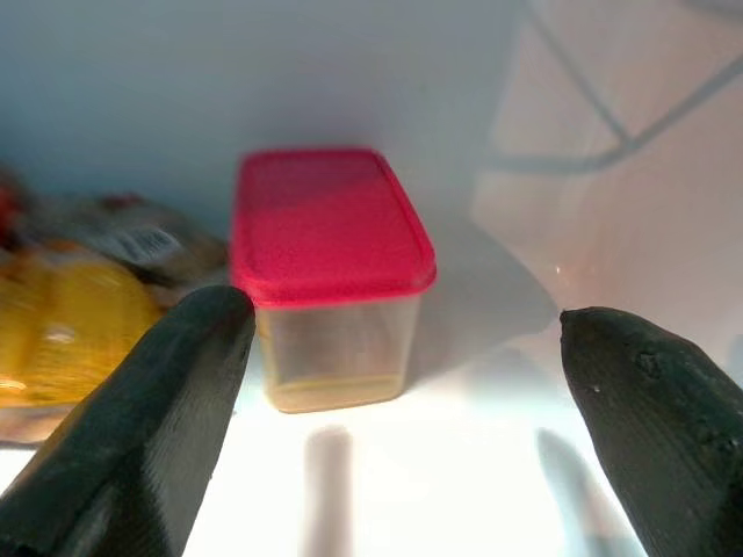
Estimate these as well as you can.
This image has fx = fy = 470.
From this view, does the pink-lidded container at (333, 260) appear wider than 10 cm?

No

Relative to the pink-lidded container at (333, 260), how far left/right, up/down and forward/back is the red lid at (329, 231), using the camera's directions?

Left 0.2 cm / up 1.0 cm / forward 1.1 cm

